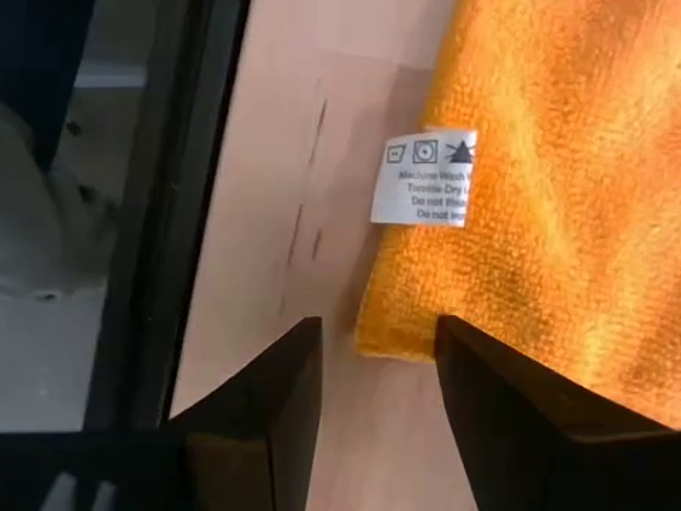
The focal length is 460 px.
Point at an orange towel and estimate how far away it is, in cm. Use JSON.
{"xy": [612, 263], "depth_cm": 10.1}
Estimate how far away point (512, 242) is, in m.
0.102
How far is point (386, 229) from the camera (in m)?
0.105
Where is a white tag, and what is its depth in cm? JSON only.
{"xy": [426, 165], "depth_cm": 10.0}
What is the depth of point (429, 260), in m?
0.103
